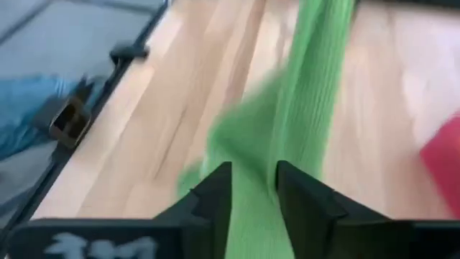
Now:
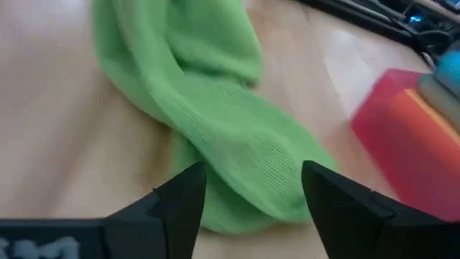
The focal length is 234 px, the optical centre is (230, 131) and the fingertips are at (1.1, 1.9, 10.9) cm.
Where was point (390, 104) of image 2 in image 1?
[455, 147]
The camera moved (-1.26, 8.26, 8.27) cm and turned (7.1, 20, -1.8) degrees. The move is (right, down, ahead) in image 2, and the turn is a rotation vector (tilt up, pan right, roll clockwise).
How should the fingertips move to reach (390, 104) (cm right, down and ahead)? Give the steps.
Match in image 1: (455, 147)
Lens distortion: small
With the camera's turn undone = (455, 147) rotated by (-7.1, -20, 1.8) degrees = (335, 175)
Shift in y = 175 - 104 = 71 px
Pixels from centre = 175 - 131 = 44 px
Depth = (focal length · move down - pixels from centre · move ahead) / shift = (234 · 8.26 - 44 · 8.27) / 71 = (1932.84 - 363.88) / 71 = 1568.96 / 71 = 22.1 cm
Right of the camera ≈ 15.3 cm
Down from the camera ≈ -2.5 cm
Offset = (right, down, depth) - fingertips = (15.3, -2.5, 22.1) - (1.1, 1.9, 10.9) = (14.2, -4.4, 11.2) cm
Between the fingers? no
